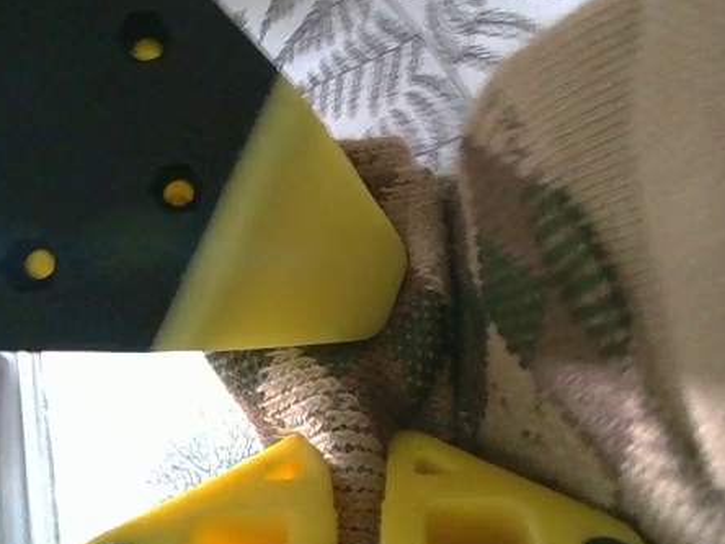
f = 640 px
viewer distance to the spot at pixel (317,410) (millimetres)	86
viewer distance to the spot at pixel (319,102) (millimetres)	136
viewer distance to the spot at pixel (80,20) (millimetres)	63
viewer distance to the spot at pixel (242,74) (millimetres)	69
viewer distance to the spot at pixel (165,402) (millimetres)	169
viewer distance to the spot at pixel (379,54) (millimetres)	125
